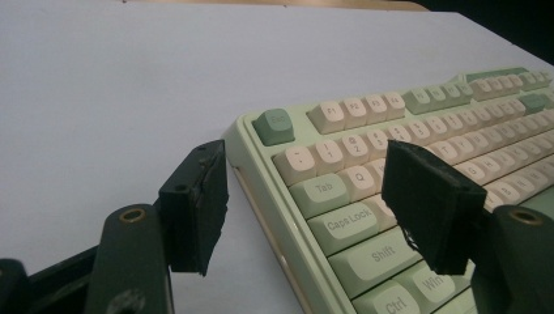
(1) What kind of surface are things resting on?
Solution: A plain white tabletop
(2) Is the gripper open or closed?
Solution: The gripper is open.
(3) How much distance separates the camera from point column 378, row 229? Use mm.
Solution: 135 millimeters
(4) Which is the closer of the two, point column 507, row 89 or the keyboard at column 359, row 175?
Solution: The keyboard at column 359, row 175
(5) Kindly provide the distance between point column 220, row 253 and the keyboard at column 359, row 175. Use mm.
Solution: 81 millimeters
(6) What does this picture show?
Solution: A robot gripper's two dark fingers are in front of a pale green keyboard with cream and green keys, which sits on a plain white surface.
